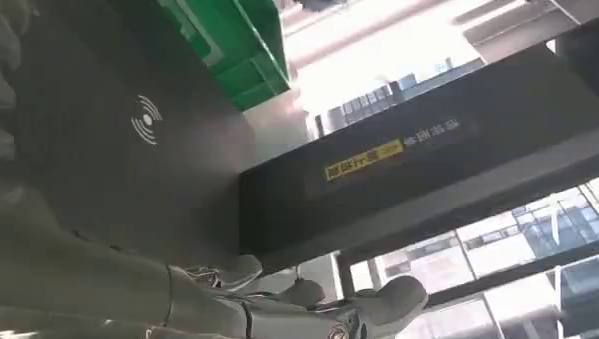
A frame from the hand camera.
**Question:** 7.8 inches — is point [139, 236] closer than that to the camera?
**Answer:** No

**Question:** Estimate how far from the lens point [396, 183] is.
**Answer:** The depth is 17.5 inches.

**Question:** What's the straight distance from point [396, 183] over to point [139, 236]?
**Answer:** Estimated: 9.9 inches.

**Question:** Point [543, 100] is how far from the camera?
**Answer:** 16.4 inches.

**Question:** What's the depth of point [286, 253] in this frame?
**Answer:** It's roughly 18.1 inches from the lens.

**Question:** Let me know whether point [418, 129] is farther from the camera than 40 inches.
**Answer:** No

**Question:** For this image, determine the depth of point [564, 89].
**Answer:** It's about 16.3 inches away.

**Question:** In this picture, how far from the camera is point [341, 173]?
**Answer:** The camera is 19.1 inches from point [341, 173].

